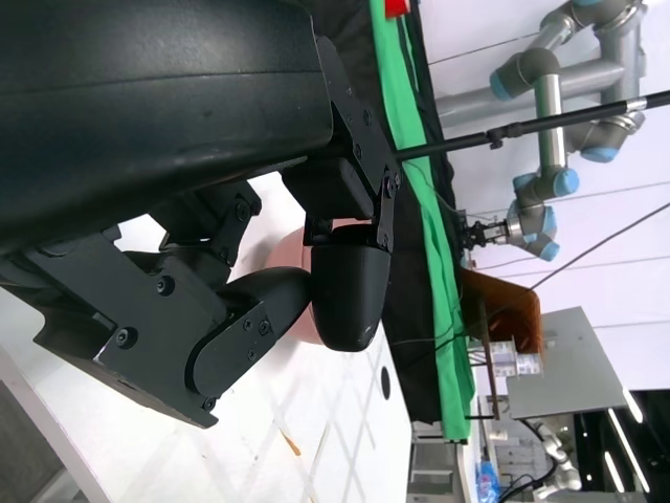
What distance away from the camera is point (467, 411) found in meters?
1.110

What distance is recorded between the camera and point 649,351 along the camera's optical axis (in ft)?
6.814

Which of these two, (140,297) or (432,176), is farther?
(432,176)

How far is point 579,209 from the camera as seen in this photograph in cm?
194.0

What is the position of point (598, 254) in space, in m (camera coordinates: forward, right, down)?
(1.978, 1.238, 0.012)

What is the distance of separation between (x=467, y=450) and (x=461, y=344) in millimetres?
351

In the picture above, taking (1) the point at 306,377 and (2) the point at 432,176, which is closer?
(1) the point at 306,377

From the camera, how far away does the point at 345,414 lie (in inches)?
21.44

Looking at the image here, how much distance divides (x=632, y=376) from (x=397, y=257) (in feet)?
6.356

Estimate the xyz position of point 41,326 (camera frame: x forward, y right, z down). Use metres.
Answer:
(0.189, -0.138, 0.034)

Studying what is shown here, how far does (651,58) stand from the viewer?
161.0 centimetres

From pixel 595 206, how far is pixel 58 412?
7.201 feet

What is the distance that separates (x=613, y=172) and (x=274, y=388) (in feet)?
6.579

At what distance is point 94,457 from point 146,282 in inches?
6.88

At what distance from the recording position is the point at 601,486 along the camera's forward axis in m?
4.257

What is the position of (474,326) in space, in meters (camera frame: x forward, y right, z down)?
(1.188, 0.384, 0.214)

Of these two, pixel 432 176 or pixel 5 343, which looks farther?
pixel 432 176

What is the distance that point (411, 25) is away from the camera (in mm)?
1111

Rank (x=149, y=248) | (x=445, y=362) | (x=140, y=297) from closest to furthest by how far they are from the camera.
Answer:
1. (x=140, y=297)
2. (x=149, y=248)
3. (x=445, y=362)

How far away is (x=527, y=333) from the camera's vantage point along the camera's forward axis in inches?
44.45

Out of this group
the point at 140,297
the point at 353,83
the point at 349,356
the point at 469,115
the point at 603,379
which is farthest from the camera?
the point at 469,115

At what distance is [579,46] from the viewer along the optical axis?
1.618 meters
